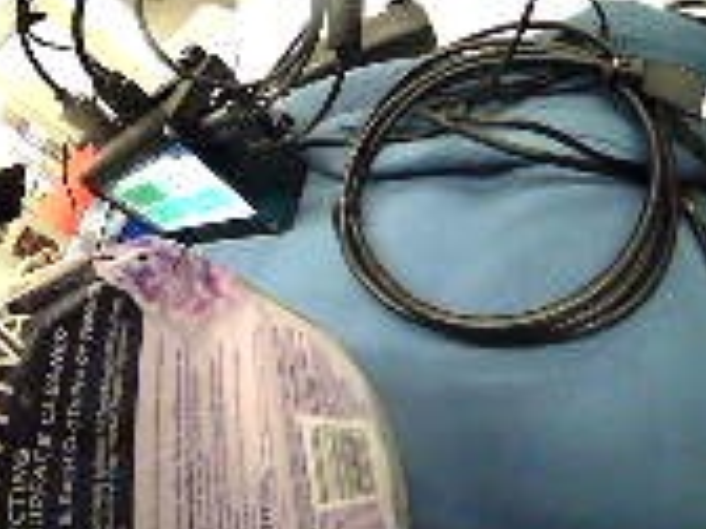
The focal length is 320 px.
Input: Is it the case that the spot at x=540, y=405 is closer to the camera than the spot at x=447, y=123? Return JSON.
Output: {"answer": true}
Input: Camera distance of the spot at x=258, y=170 in m? Return JSON.
Output: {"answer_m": 0.180}
Input: quick check: the spot at x=455, y=510 or the spot at x=367, y=363 closer to cam? Return JSON.
Output: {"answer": "spot at x=455, y=510"}
Input: distance from camera to the spot at x=367, y=86 in m? Return JSON.
Output: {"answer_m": 0.200}
Input: I want to know how far the spot at x=447, y=123 is from the spot at x=540, y=405. Give it in m. Return JSON.
Output: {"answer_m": 0.120}
Input: Tell me the distance from the viewpoint to the spot at x=329, y=249. Give it in m. Return JSON.
Output: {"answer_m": 0.173}
Input: If I drew a straight line from the spot at x=367, y=363 to the spot at x=367, y=86, how long would it be in m? Return JSON.
Output: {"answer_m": 0.175}
